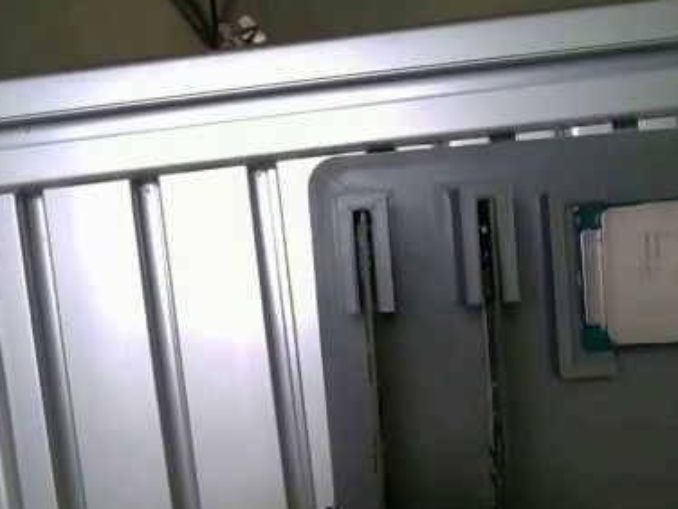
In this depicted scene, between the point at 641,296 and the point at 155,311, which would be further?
the point at 155,311

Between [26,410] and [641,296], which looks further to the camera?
[26,410]

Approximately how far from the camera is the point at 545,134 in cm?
23.3

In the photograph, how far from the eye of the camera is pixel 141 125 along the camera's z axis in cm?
24.1

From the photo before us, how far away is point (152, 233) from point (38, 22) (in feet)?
3.471

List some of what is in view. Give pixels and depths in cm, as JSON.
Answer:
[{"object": "ram", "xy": [383, 443], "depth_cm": 21.5}, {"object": "processor chip", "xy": [664, 277], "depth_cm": 21.0}, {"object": "gray parts tray", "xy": [637, 479], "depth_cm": 22.0}, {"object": "counter", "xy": [98, 425], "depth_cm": 23.8}]

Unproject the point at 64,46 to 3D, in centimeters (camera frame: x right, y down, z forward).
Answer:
(-43.1, -32.4, 114.7)

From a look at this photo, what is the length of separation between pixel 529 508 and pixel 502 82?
5.46 inches

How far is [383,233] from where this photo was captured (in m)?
0.205

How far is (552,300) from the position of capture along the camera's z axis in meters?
0.219

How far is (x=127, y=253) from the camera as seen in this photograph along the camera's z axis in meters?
0.240

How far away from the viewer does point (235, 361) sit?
9.34 inches

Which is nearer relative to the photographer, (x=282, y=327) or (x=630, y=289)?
(x=630, y=289)

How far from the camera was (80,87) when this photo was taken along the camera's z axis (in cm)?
24.0

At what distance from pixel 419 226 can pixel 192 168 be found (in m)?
0.078

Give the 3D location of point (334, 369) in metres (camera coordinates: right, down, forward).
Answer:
(-0.001, 0.037, 0.224)

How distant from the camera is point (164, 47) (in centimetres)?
114.4

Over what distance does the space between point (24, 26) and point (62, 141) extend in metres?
1.045
